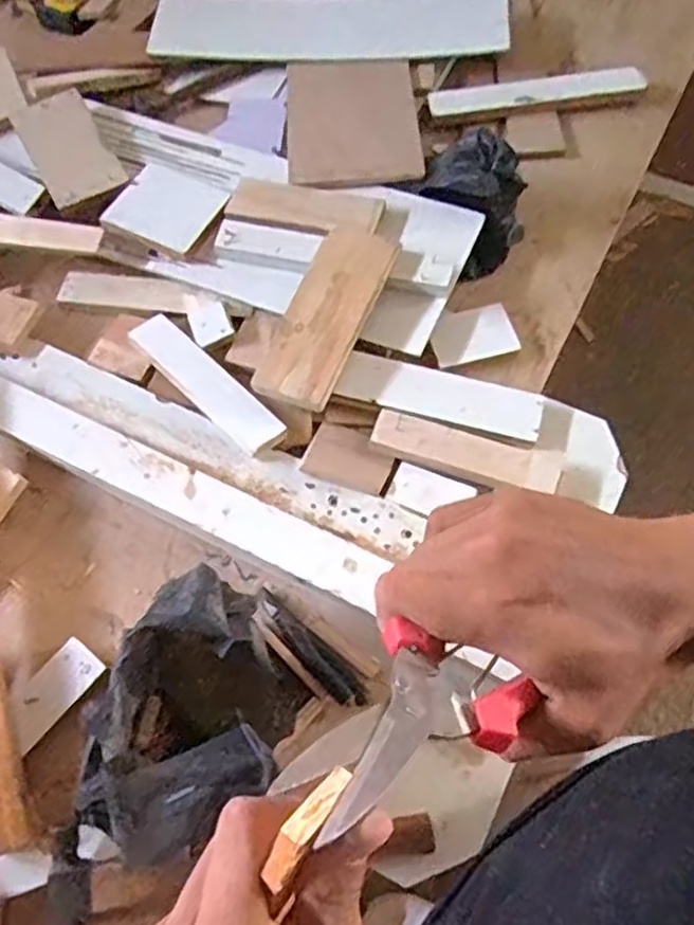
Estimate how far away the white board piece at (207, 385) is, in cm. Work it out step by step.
Opposite edges: (140, 325), (274, 446)
True size ~ 19.9 cm
Size in the image = sqrt((274 - 140)**2 + (446 - 325)**2) = 181 px
Focal length ~ 740 px
Distance from the camera = focal length * true size / size in the image = 740 * 19.9 / 181 = 81.4 cm
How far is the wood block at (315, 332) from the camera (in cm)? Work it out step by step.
Opposite edges: (366, 232), (283, 403)
True size ~ 20.8 cm
Size in the image = sqrt((366 - 283)**2 + (403 - 232)**2) = 190 px
Distance from the camera = focal length * true size / size in the image = 740 * 20.8 / 190 = 81.0 cm
